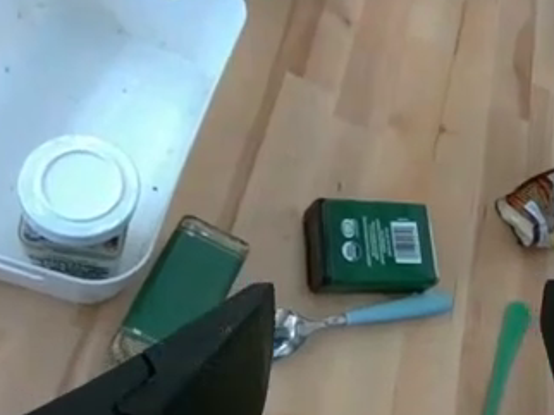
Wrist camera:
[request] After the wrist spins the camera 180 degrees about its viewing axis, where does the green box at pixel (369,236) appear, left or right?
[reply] Left.
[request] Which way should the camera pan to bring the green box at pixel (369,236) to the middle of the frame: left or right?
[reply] Right.
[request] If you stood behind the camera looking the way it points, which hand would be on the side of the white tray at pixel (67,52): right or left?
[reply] Left.
